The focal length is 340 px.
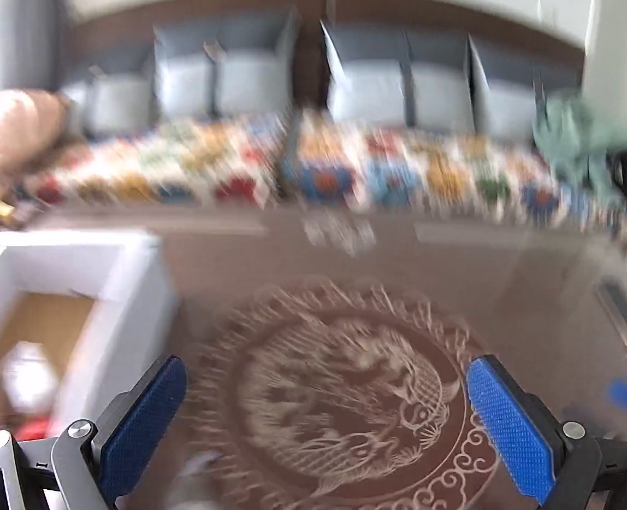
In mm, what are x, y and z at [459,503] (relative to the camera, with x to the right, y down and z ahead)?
(132, 227, 224)

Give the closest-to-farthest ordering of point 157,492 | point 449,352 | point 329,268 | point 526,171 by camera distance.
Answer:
1. point 157,492
2. point 449,352
3. point 329,268
4. point 526,171

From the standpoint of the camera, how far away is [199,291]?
42.4 cm

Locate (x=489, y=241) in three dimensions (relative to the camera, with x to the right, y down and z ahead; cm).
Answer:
(30.1, -2.4, 52.2)

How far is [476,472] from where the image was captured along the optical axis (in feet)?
0.805

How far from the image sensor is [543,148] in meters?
1.023

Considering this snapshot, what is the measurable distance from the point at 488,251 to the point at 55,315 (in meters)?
0.672

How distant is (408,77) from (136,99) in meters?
1.051

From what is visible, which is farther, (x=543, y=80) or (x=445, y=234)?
(x=543, y=80)

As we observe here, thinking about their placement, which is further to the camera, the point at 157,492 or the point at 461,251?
the point at 461,251

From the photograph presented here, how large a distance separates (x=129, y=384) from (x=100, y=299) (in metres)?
0.174

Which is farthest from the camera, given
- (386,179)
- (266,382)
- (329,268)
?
(386,179)

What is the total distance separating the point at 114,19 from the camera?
42.30 inches

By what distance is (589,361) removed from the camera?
1.080 feet

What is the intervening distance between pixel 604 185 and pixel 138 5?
2.049 m

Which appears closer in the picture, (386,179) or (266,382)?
(266,382)

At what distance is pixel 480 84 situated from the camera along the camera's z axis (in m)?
1.105

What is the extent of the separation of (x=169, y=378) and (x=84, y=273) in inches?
14.99

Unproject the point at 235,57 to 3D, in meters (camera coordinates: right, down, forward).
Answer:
(-0.296, -0.732, 1.073)

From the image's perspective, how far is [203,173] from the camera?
835mm

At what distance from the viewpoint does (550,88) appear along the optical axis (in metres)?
1.037

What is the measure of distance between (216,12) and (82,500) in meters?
1.531

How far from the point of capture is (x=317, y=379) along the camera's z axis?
33.4 centimetres
